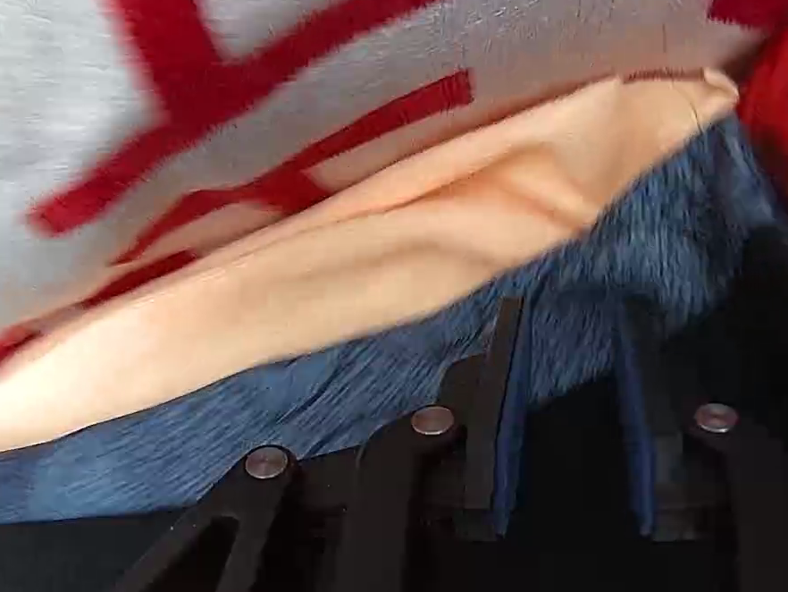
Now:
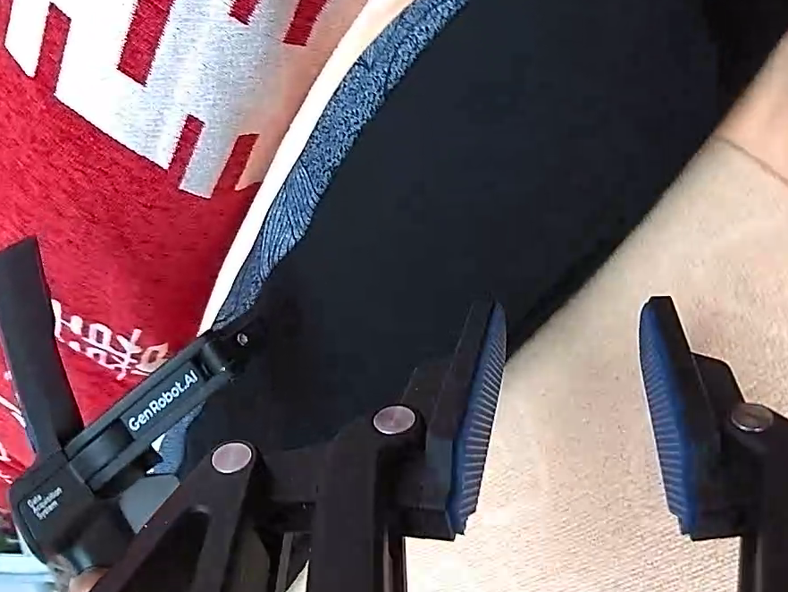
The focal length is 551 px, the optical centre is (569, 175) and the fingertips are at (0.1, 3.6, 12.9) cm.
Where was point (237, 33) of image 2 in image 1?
[38, 241]
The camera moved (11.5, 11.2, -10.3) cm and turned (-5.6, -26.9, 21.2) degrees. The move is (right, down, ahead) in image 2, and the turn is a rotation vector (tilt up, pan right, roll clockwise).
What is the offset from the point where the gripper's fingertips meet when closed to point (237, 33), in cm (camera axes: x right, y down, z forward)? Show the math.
Same point in image 1: (38, 241)
Lens distortion: too large to triangulate
Depth by eye ≈ 21.7 cm
Right of the camera ≈ -15.5 cm
Down from the camera ≈ -6.6 cm
Offset = (right, down, depth) - fingertips = (-15.5, -6.6, 21.7) - (0.1, 3.6, 12.9) = (-15.6, -10.2, 8.8) cm
Between the fingers? no
